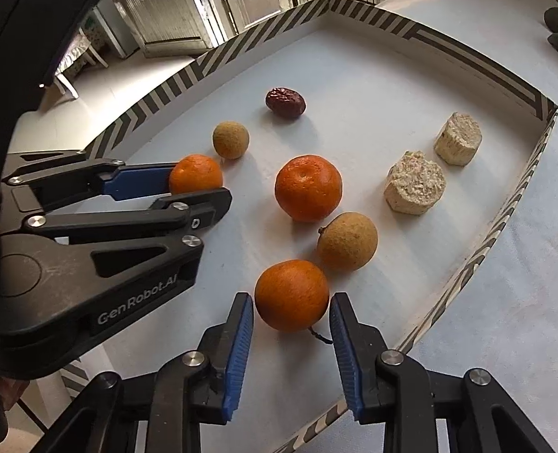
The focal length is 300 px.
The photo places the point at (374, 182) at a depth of 6.3 in.
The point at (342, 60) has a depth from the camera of 8.4 in.
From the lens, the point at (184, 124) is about 8.4 in away.
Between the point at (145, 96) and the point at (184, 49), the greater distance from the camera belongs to the point at (184, 49).
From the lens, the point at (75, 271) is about 2.6 in away.
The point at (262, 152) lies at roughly 7.3 in from the camera.
